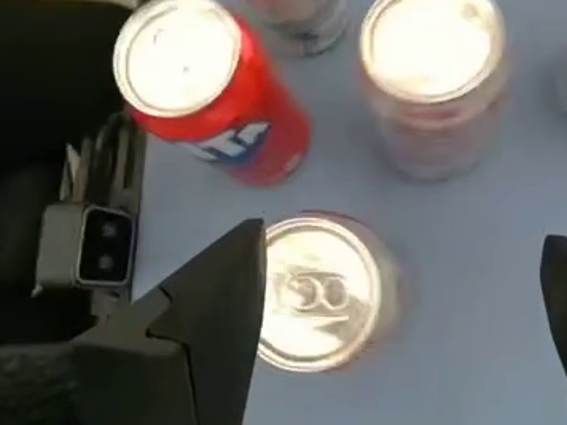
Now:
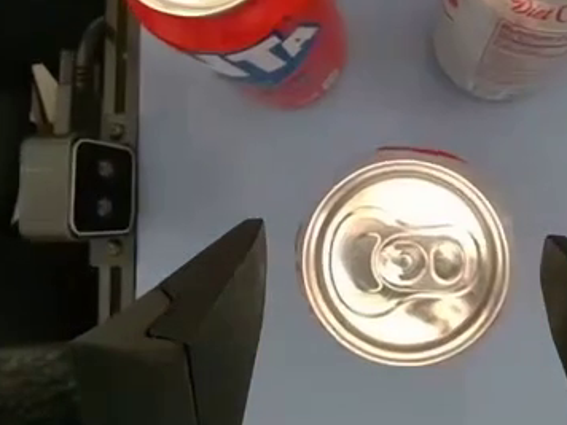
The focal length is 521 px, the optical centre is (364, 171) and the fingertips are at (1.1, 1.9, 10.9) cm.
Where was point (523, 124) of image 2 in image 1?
[450, 200]
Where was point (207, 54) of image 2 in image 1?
[183, 143]
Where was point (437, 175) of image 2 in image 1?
[331, 229]
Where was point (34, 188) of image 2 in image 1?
[50, 243]
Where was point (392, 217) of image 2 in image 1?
[297, 259]
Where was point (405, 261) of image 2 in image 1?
[304, 292]
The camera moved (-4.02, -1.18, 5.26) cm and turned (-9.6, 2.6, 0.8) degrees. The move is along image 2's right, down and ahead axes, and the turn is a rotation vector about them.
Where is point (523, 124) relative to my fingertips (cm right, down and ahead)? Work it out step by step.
Same point in image 1: (450, 200)
Lens distortion: small
Without the rotation = (450, 200) rotated by (9.6, -2.6, -0.8) degrees = (426, 111)
Disparity in x = 426 - 523 = -97 px
Pixels from centre = 426 - 364 = 62 px
Depth = (focal length * move right - pixels from centre * move ahead) / disparity = (521 * (-4.02) - 62 * 5.26) / (-97) = (-2094.42 - 326.12) / (-97) = -2420.54 / (-97) = 25.0 cm
Right of the camera = (x - centre x) * depth / focal length = (523 - 364) * 25.0 / 521 = 7.6 cm
Down from the camera = (y - centre y) * depth / focal length = (124 - 171) * 25.0 / 521 = -2.3 cm
From the fingertips = (right, down, depth) - fingertips = (7.6, -2.3, 25.0) - (1.1, 1.9, 10.9) = (6.5, -4.2, 14.1) cm
Would the fingertips close on that exact spot? no
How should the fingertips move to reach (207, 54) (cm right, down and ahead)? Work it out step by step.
Same point in image 1: (183, 143)
Lens distortion: small
Without the rotation = (183, 143) rotated by (9.6, -2.6, -0.8) degrees = (150, 55)
Disparity in x = 150 - 207 = -57 px
Pixels from centre = 150 - 364 = -214 px
Depth = (focal length * move right - pixels from centre * move ahead) / disparity = (521 * (-4.02) - (-214) * 5.26) / (-57) = (-2094.42 - (-1125.64)) / (-57) = -968.78 / (-57) = 17.0 cm
Right of the camera = (x - centre x) * depth / focal length = (207 - 364) * 17.0 / 521 = -5.1 cm
Down from the camera = (y - centre y) * depth / focal length = (54 - 171) * 17.0 / 521 = -3.8 cm
From the fingertips = (right, down, depth) - fingertips = (-5.1, -3.8, 17.0) - (1.1, 1.9, 10.9) = (-6.2, -5.7, 6.1) cm
Would the fingertips close on that exact spot? no
